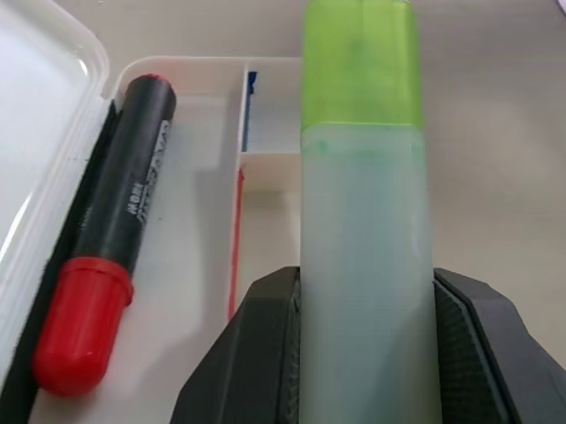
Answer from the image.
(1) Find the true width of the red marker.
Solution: 1.7 cm
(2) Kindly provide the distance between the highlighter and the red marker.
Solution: 8.6 cm
